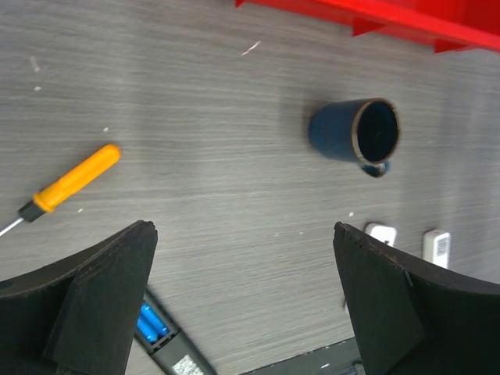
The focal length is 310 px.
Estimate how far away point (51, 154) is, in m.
0.247
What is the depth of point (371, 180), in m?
0.410
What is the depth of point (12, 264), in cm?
24.7
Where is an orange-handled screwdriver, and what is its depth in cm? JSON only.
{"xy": [86, 172], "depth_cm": 24.6}
